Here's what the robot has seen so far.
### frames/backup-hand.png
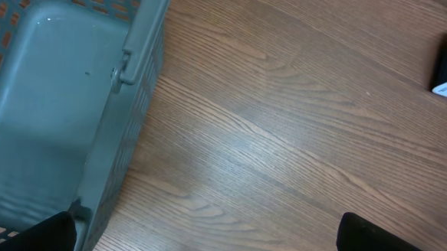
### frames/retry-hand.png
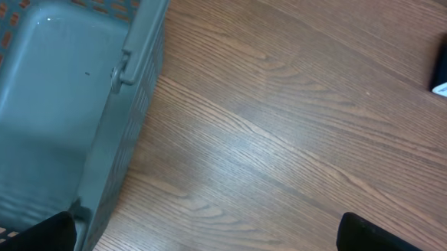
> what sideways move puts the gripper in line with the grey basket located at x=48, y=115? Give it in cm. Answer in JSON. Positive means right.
{"right_cm": -25.4}
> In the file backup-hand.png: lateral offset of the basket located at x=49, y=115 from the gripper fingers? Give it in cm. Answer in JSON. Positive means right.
{"right_cm": -25.3}
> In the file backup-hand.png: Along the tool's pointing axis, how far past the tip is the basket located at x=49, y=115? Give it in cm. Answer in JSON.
{"value_cm": 31.2}
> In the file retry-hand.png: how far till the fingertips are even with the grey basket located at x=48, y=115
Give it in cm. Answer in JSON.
{"value_cm": 31.1}
